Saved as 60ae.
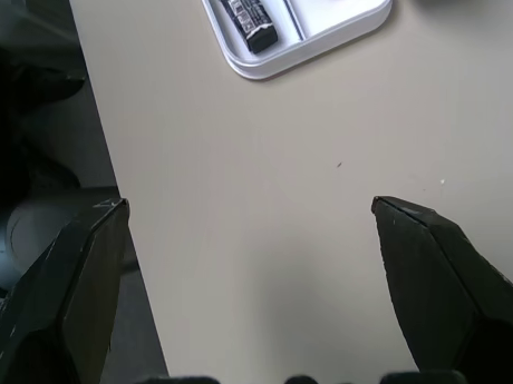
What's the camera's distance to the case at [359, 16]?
20.3 centimetres

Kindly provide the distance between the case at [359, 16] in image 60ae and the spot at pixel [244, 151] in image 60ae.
8.1 centimetres

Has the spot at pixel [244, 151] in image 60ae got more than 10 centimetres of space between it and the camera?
yes

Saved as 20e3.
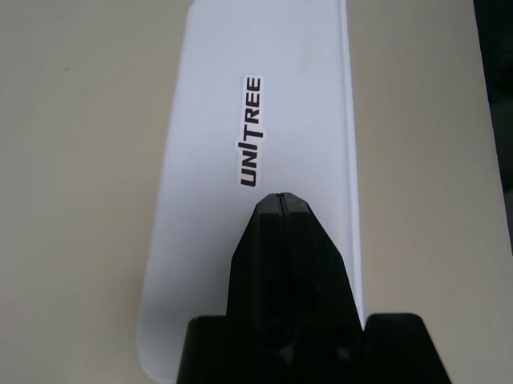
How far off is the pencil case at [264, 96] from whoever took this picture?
16.4 centimetres

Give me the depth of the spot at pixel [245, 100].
16.3 centimetres

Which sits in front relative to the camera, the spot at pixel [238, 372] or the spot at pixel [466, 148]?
the spot at pixel [238, 372]

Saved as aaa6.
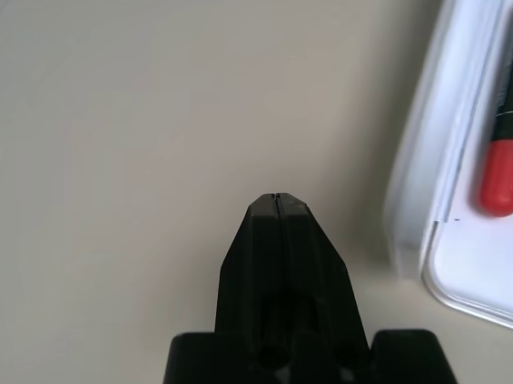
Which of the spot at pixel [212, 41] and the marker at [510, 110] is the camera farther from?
the spot at pixel [212, 41]

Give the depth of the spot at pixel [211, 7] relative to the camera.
25.3 centimetres

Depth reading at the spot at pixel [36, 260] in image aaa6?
21.6 centimetres

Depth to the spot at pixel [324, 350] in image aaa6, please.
6.0 centimetres

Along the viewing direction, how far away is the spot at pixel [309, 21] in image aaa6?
22.7 centimetres

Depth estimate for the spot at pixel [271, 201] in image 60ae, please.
21.2 centimetres

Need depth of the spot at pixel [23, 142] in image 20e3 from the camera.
17.1 centimetres

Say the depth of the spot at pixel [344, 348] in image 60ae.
19.8 centimetres

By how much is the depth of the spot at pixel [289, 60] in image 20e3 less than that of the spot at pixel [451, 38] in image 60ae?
3.4 centimetres

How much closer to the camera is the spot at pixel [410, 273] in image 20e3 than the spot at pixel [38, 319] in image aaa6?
6.6 centimetres

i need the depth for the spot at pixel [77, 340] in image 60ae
8.0 centimetres

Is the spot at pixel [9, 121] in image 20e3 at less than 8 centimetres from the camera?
no

